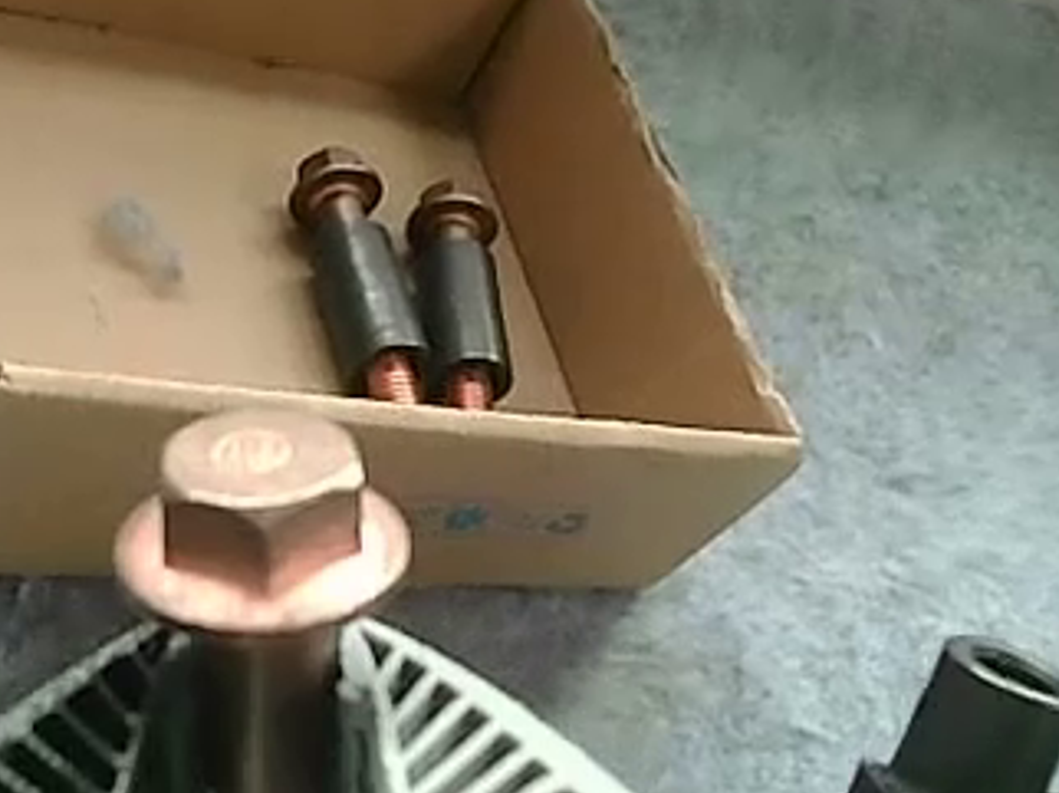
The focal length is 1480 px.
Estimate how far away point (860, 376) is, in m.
0.384
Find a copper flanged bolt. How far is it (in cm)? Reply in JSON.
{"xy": [363, 294], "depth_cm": 30.0}
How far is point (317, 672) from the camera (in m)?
0.114
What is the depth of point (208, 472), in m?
0.105
